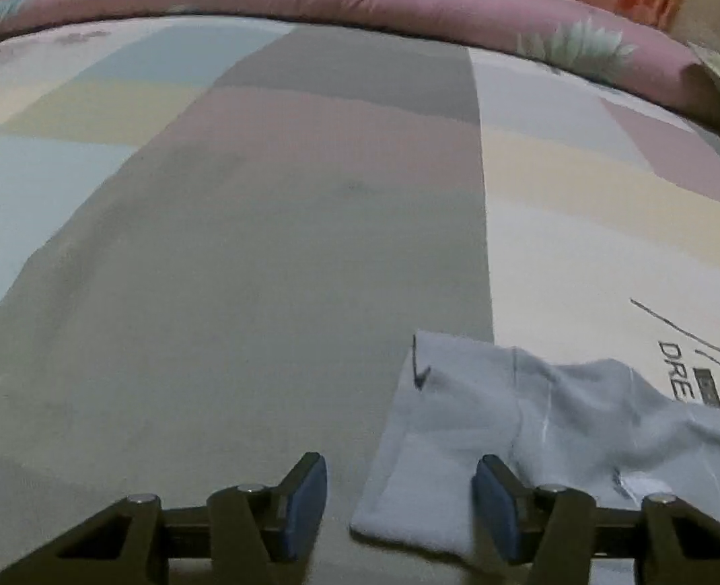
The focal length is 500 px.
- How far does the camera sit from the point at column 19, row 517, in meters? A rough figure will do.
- 0.13 meters
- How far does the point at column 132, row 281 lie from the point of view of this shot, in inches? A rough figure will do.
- 9 inches
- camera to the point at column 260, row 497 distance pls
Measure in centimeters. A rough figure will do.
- 10 centimeters
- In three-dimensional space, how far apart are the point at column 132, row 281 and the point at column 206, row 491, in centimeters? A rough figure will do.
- 11 centimeters
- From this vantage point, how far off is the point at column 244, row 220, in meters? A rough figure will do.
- 0.26 meters
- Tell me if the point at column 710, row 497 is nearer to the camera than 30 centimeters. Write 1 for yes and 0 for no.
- 1
